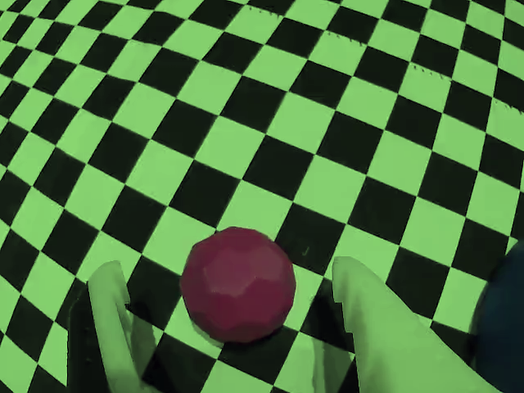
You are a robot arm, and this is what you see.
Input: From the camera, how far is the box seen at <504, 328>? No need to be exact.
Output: 0.11 meters, roughly.
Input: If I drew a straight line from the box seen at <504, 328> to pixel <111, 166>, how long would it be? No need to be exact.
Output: Straight line: 0.15 meters.
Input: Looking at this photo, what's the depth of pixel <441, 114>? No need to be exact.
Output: The depth is 0.17 meters.
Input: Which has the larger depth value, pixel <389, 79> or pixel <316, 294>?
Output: Pixel <389, 79>, it's more distant.
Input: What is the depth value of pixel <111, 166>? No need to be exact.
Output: Around 0.16 meters.
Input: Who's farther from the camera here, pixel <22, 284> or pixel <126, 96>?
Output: It's pixel <126, 96>.
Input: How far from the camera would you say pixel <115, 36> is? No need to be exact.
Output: Somewhere near 0.19 meters.
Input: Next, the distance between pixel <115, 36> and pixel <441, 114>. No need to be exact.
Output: Just about 0.15 meters.
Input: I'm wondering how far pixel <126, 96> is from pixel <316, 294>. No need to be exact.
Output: Around 0.11 meters.
